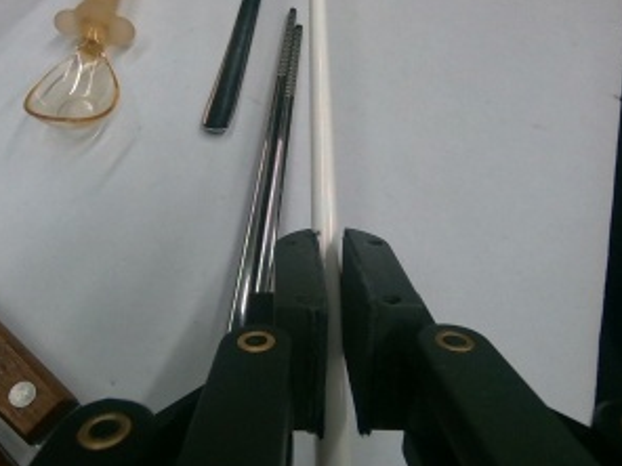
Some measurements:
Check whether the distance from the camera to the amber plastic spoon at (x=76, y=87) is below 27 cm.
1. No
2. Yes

2

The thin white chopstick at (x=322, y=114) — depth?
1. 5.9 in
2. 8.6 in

1

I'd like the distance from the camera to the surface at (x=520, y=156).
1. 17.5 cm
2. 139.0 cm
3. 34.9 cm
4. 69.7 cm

1

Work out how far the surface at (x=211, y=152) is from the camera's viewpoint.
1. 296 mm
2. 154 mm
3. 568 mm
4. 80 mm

2

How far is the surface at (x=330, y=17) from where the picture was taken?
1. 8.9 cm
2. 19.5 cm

2

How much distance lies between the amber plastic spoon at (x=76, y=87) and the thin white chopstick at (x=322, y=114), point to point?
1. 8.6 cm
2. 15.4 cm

1

